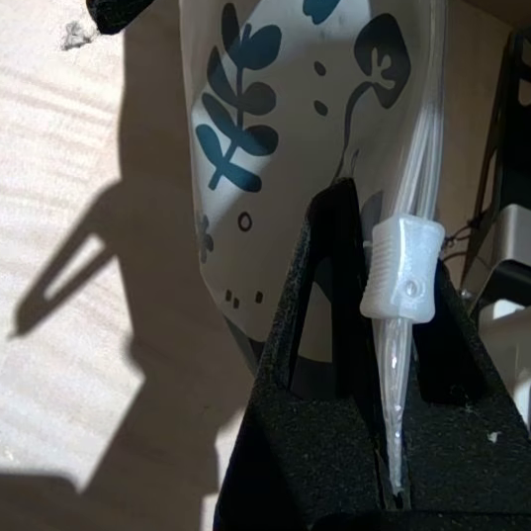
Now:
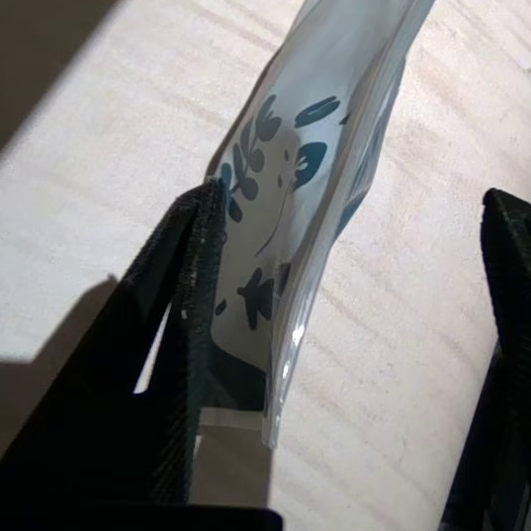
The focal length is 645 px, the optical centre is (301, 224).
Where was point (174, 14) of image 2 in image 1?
out of view
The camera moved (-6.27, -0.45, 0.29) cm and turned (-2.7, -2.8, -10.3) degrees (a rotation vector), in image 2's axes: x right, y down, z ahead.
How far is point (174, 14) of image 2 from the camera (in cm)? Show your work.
Same point in image 1: out of view, so can't triangulate
Depth by eye ≈ 23.6 cm
